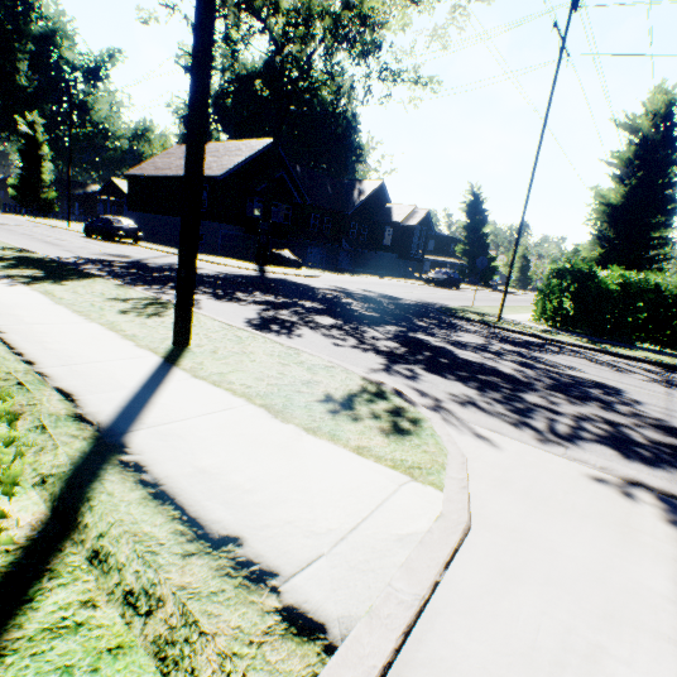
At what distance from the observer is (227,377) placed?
14.3 feet

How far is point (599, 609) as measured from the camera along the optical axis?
198 centimetres

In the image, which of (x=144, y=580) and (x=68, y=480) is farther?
(x=68, y=480)

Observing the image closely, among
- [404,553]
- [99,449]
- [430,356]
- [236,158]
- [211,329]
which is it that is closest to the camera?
[404,553]

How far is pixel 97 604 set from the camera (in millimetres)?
1710

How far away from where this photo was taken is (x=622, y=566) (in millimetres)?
2323

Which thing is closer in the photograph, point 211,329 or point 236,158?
point 211,329

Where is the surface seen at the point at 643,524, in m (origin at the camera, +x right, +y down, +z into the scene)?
(2.15, 1.31, 2.80)

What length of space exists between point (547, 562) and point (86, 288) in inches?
355

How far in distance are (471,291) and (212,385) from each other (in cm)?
3823

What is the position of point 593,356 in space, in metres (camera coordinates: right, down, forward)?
(6.57, 0.47, 10.29)

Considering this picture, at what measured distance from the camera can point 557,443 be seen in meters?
4.09

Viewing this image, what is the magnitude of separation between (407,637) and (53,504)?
1941mm

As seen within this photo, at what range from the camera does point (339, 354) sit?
6.57 meters

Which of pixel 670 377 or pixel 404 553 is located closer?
pixel 404 553

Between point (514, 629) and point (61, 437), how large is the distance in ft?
9.43

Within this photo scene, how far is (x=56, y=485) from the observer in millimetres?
2331

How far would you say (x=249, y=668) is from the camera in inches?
57.3

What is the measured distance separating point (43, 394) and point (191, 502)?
6.31 ft

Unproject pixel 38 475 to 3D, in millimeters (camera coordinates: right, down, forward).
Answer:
(-1773, 811, 2428)

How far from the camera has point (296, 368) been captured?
16.6 feet

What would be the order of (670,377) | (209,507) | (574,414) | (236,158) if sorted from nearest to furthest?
(209,507)
(574,414)
(670,377)
(236,158)

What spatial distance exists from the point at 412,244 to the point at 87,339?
43.2 m
